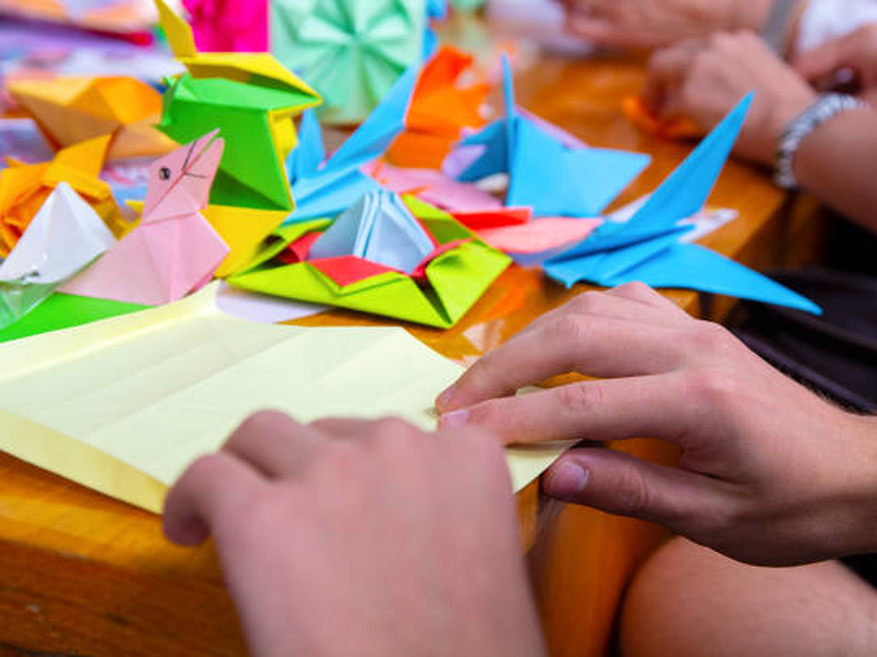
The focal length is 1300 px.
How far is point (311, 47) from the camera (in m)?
0.774
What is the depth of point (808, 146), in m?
0.860
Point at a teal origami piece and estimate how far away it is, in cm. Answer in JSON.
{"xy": [667, 230], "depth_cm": 68.6}
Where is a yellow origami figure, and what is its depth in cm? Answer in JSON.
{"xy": [96, 112], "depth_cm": 68.9}
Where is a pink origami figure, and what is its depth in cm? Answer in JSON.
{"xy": [164, 235], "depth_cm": 58.1}
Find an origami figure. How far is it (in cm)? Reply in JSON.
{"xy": [389, 277], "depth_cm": 60.0}
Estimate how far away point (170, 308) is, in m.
0.573
